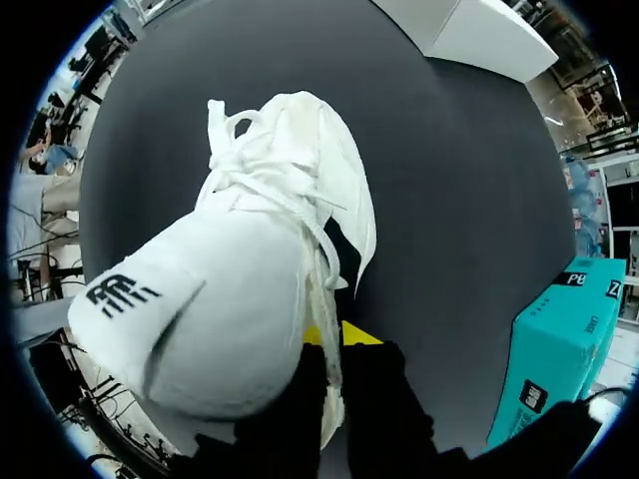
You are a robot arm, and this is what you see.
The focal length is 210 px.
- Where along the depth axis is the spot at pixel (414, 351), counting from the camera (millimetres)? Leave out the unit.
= 196
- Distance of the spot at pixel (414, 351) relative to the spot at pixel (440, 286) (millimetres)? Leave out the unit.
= 76
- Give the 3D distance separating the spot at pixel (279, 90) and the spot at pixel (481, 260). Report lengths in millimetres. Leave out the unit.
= 301
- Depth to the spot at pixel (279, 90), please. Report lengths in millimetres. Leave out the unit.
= 182
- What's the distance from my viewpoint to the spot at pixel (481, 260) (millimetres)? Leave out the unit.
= 198
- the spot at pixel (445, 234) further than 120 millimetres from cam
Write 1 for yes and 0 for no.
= 1
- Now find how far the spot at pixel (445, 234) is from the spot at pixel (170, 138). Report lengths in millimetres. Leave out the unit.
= 343
